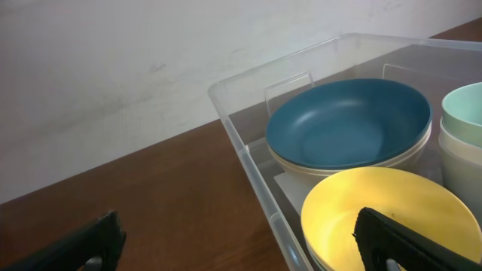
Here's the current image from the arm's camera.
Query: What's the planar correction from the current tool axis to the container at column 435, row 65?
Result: 0.235 m to the right; 0.021 m up.
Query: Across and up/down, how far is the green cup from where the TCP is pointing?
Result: 0.190 m to the right; 0.008 m up.
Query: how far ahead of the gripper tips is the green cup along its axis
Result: ~0.129 m.
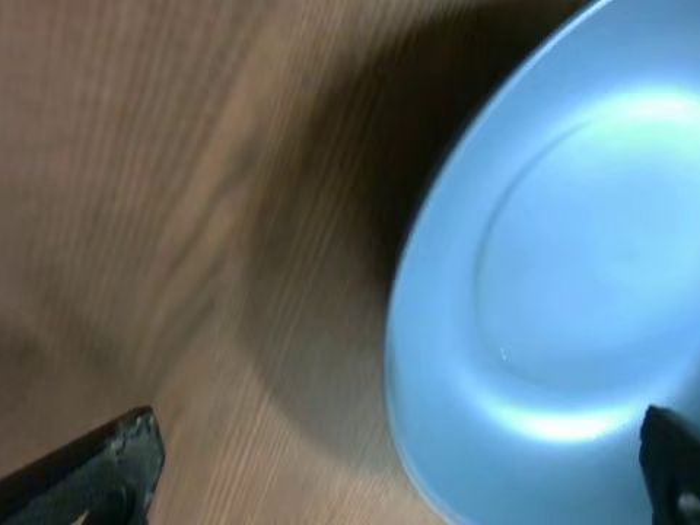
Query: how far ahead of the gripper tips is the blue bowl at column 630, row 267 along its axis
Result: ~0.099 m.
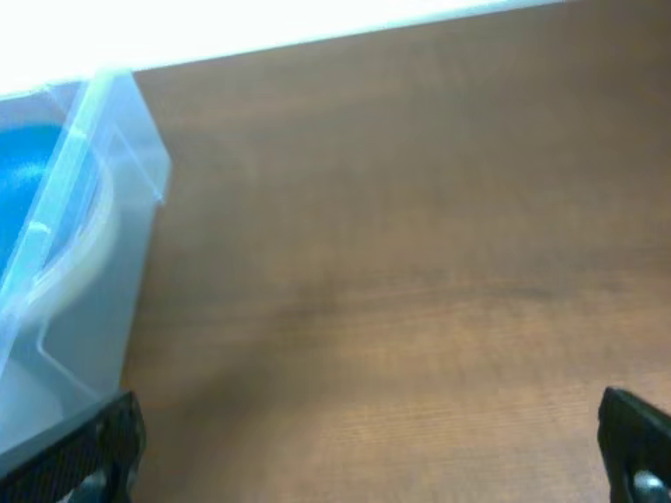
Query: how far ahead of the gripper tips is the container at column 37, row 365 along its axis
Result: ~0.124 m.
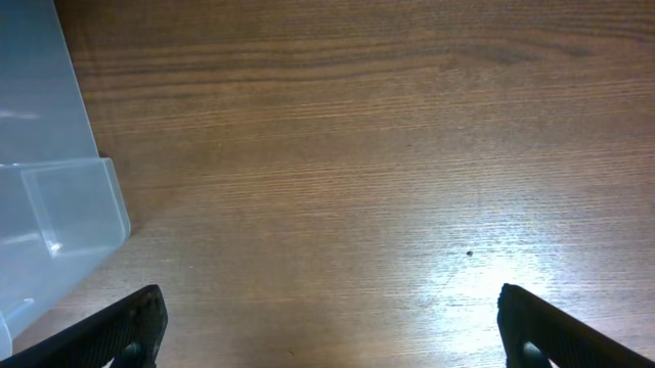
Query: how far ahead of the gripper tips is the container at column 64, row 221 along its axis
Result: ~0.162 m.
